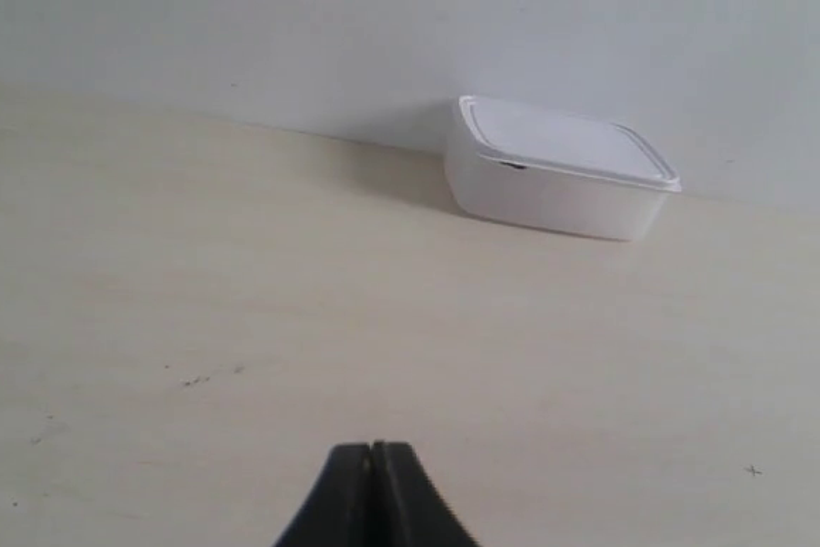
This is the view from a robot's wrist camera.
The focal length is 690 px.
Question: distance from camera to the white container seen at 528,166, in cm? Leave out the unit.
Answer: 55.5

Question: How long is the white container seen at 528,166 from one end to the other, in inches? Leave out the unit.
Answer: 7.4

